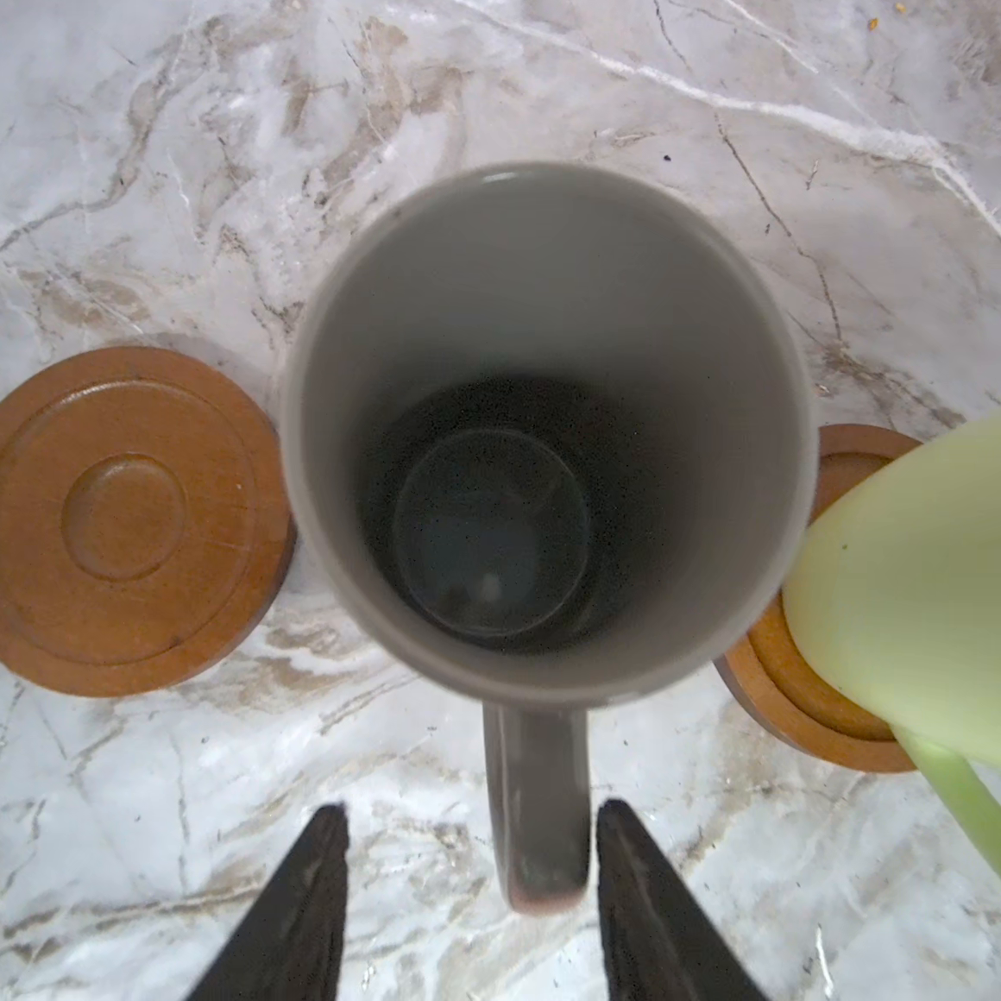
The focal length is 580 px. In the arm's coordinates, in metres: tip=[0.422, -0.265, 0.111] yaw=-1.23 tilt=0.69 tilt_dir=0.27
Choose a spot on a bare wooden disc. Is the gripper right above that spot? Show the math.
Bare wooden disc: pixel (118, 520)
Going straight down, the gripper lands at: (448, 749)
Offset right in the picture ≈ -0.109 m
Offset up in the picture ≈ 0.069 m
Picture right, in the arm's axes = (cos(yaw), sin(yaw)) = (cos(-1.23), sin(-1.23)) = (0.334, -0.942)
Picture up, in the arm's axes = (-sin(yaw), cos(yaw)) = (0.942, 0.334)
Move = offset right × picture right + offset up × picture up = -0.109 × (0.334, -0.942) + 0.069 × (0.942, 0.334) = (0.029, 0.126) m
Target = tip + move = (0.422, -0.265) + (0.029, 0.126) = (0.451, -0.139) m
Length of the move = √(0.029² + 0.126²) = 0.129 m
Lined up (within 0.02 m)? 0.129 ≥ 0.02, so no
